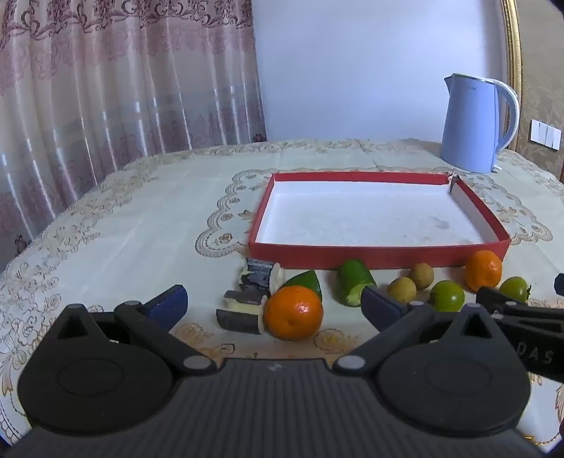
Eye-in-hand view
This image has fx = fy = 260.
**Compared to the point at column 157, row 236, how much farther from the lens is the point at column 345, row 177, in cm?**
Roughly 5.3 centimetres farther from the camera.

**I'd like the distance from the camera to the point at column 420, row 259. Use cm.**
Roughly 23.9 centimetres.

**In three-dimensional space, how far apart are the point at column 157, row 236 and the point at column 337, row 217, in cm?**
Around 25.1 centimetres.

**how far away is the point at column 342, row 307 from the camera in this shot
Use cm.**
Looks like 22.1 centimetres.

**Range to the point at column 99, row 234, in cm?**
Depth: 36.2 centimetres.

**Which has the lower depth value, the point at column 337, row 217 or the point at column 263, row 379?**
Looks like the point at column 263, row 379.

